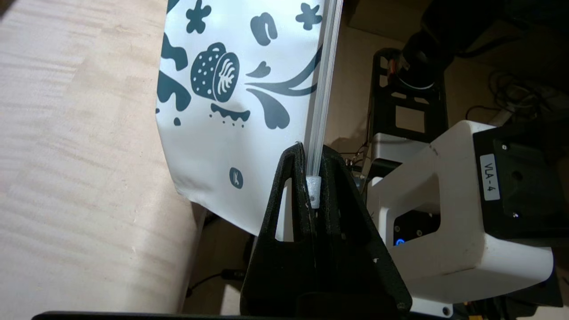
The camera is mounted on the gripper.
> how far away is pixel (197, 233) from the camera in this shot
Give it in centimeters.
24.3 centimeters.
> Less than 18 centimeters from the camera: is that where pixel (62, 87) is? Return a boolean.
False
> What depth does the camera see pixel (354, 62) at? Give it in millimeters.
1356 millimeters.
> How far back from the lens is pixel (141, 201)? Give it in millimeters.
222 millimeters.
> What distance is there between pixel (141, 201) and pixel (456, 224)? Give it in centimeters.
26.3 centimeters.
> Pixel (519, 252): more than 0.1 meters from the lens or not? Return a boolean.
True
